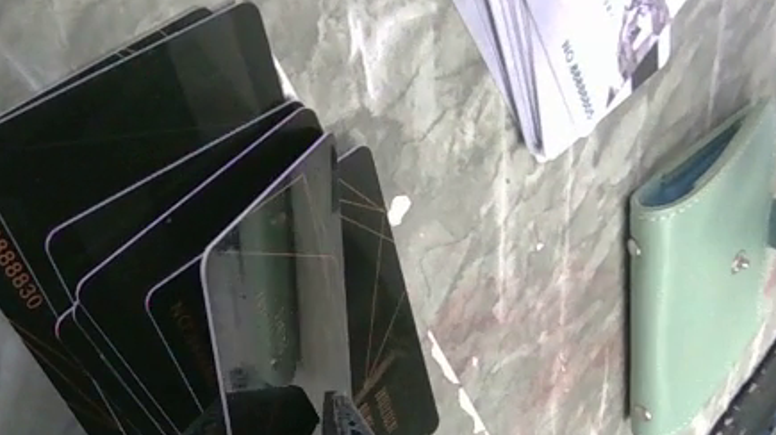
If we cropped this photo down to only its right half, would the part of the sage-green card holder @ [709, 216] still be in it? yes
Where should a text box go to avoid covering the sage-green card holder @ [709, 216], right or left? left
